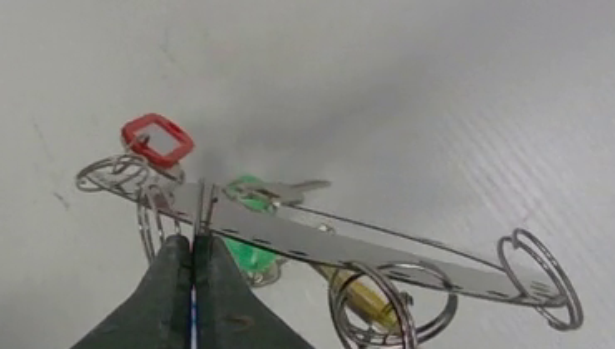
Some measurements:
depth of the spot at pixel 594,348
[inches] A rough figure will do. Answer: roughly 13 inches
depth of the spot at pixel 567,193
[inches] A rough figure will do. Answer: roughly 13 inches
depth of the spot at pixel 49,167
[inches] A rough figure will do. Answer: roughly 15 inches
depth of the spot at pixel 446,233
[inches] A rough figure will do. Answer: roughly 14 inches
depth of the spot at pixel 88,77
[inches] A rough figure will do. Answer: roughly 15 inches
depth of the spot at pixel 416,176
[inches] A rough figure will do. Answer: roughly 14 inches
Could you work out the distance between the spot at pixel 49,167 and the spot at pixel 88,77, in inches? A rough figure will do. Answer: roughly 2 inches
